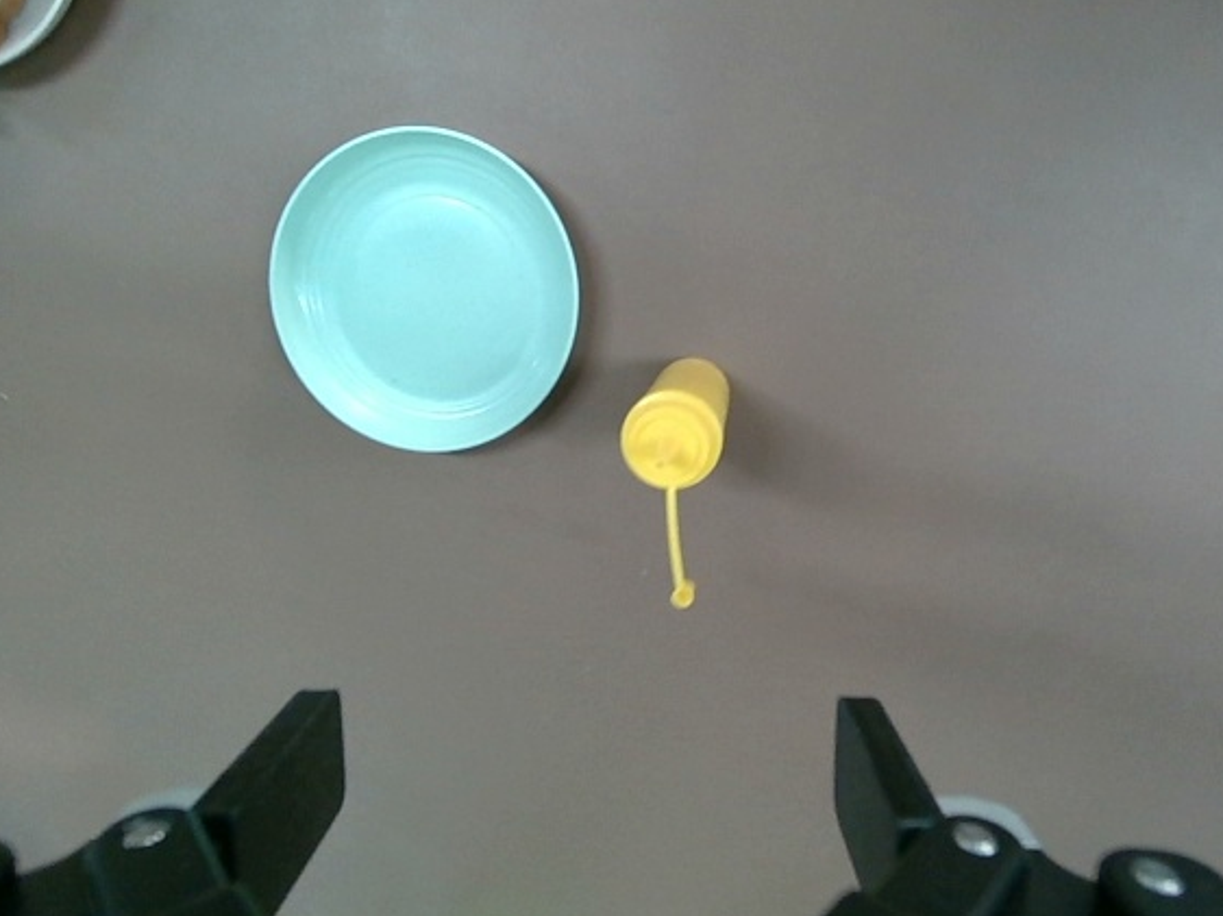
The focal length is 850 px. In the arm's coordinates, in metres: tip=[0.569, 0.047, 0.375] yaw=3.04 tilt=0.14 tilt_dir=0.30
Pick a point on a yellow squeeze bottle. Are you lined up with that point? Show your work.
Yellow squeeze bottle: at (675, 425)
Going straight down, the gripper lands at: (688, 451)
Offset right in the image: about -0.006 m
Offset up in the image: about 0.012 m
Image right, in the arm's axes = (cos(yaw), sin(yaw)) = (cos(3.04), sin(3.04)) = (-0.995, 0.101)
Image up, in the arm's axes = (-sin(yaw), cos(yaw)) = (-0.101, -0.995)
Move = offset right * image right + offset up * image up = -0.006 * (-0.995, 0.101) + 0.012 * (-0.101, -0.995) = (0.005, -0.013) m
Target = tip + move = (0.569, 0.047) + (0.005, -0.013) = (0.574, 0.034) m
Length of the move = sqrt(0.005^2 + (-0.013)^2) = 0.014 m
Lined up (within 0.02 m)? 0.014 < 0.02, so yes
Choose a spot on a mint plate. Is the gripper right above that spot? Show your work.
Mint plate: at (423, 288)
Going straight down, the gripper lands at: (688, 451)
Offset right in the image: about -0.180 m
Offset up in the image: about 0.072 m
Image right, in the arm's axes = (cos(yaw), sin(yaw)) = (cos(3.04), sin(3.04)) = (-0.995, 0.101)
Image up, in the arm's axes = (-sin(yaw), cos(yaw)) = (-0.101, -0.995)
Move = offset right * image right + offset up * image up = -0.180 * (-0.995, 0.101) + 0.072 * (-0.101, -0.995) = (0.172, -0.090) m
Target = tip + move = (0.569, 0.047) + (0.172, -0.090) = (0.741, -0.043) m
Length of the move = sqrt(0.172^2 + (-0.090)^2) = 0.194 m
Lined up (within 0.02 m)? 0.194 >= 0.02, so no
